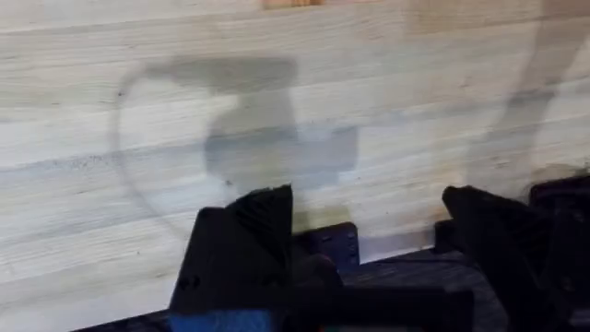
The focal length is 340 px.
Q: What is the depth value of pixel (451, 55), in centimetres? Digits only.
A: 45.5
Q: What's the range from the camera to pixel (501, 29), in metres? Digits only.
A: 0.461
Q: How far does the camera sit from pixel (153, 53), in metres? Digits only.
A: 0.382
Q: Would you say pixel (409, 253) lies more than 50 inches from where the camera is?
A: no
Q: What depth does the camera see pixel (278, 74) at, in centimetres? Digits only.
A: 41.5
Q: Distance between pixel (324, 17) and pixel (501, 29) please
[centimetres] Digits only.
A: 25.3
